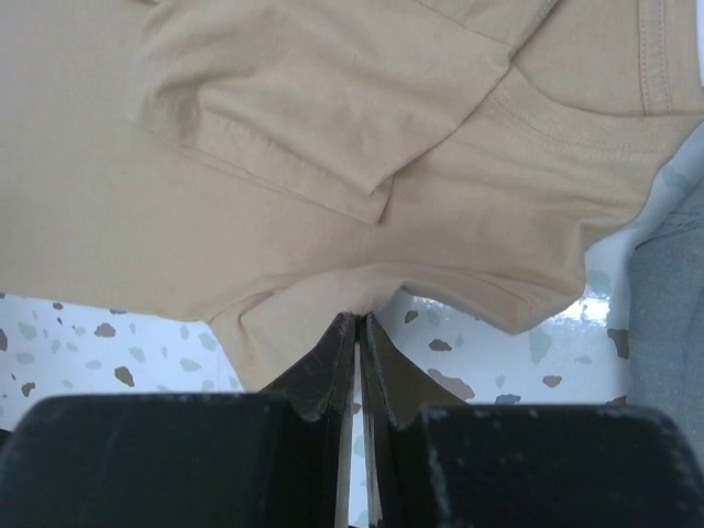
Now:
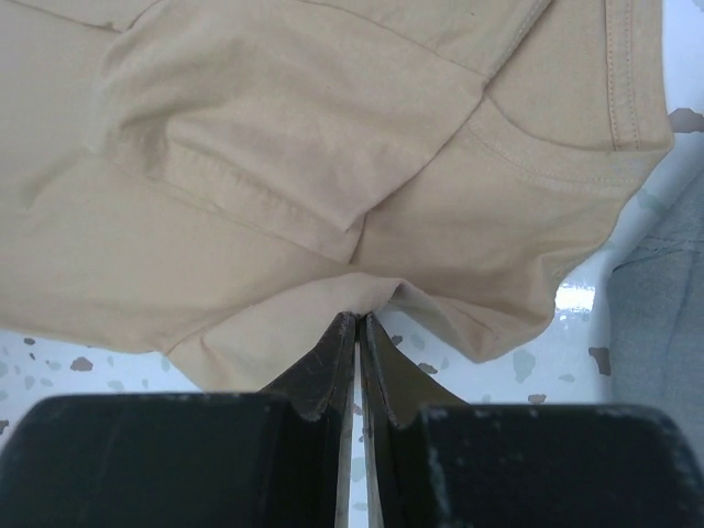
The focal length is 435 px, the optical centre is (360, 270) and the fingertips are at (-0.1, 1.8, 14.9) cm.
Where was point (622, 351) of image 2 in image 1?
[642, 329]
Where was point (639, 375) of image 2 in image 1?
[659, 355]
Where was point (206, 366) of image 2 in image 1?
[238, 342]
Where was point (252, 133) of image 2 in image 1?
[281, 101]
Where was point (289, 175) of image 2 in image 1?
[317, 140]
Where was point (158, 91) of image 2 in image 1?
[193, 59]
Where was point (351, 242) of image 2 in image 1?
[378, 204]
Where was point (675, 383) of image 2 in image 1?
[697, 364]
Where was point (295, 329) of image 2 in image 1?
[314, 313]
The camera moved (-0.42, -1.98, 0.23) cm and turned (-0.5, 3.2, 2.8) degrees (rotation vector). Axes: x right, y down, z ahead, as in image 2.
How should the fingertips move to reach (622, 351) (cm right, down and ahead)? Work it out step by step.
In image 1: (642, 329)
Lens distortion: small
With the camera's turn undone = (642, 329) rotated by (0.5, -3.2, -2.8) degrees = (611, 310)
Parallax in y = 310 - 351 = -41 px
Pixels from centre = 310 - 270 = 40 px
Depth = (focal length * move down - pixels from centre * move ahead) / parallax = (435 * (-1.98) - 40 * 0.23) / (-41) = (-861.3 - 9.2) / (-41) = -870.5 / (-41) = 21.2 cm
Right of the camera = (x - centre x) * depth / focal length = (622 - 360) * 21.2 / 435 = 12.8 cm
Down from the camera = (y - centre y) * depth / focal length = (351 - 270) * 21.2 / 435 = 3.9 cm
Offset = (right, down, depth) - fingertips = (12.8, 3.9, 21.2) - (-0.1, 1.8, 14.9) = (12.9, 2.1, 6.3) cm
If I closed now, would that point be between the fingertips? no
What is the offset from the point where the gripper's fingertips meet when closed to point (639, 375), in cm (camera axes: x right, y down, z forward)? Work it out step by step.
In image 1: (659, 355)
Lens distortion: small
With the camera's turn undone = (659, 355) rotated by (0.5, -3.2, -2.8) degrees = (628, 335)
Parallax in y = 335 - 375 = -40 px
Pixels from centre = 335 - 270 = 65 px
Depth = (focal length * move down - pixels from centre * move ahead) / parallax = (435 * (-1.98) - 65 * 0.23) / (-40) = (-861.3 - 14.95) / (-40) = -876.25 / (-40) = 21.9 cm
Right of the camera ~ 14.3 cm
Down from the camera ~ 5.4 cm
Offset = (right, down, depth) - fingertips = (14.3, 5.4, 21.9) - (-0.1, 1.8, 14.9) = (14.4, 3.6, 7.0) cm
If I closed now, would that point be between the fingertips? no
